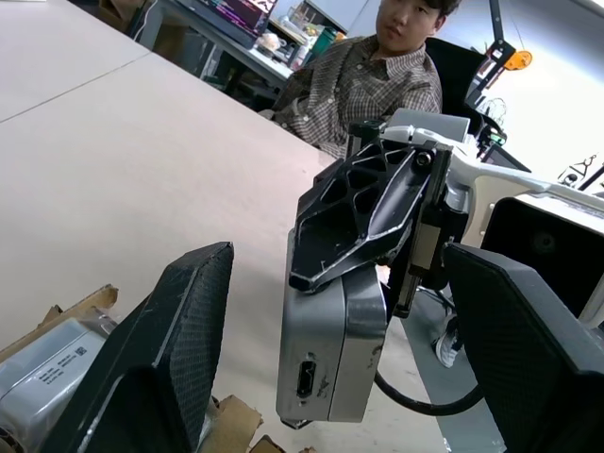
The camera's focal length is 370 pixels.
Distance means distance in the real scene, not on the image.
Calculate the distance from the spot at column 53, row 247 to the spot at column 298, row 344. About 7.9 inches apart.
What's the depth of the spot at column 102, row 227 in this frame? Approximately 10.0 inches.
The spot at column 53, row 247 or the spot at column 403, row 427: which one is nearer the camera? It looks like the spot at column 53, row 247 is nearer.
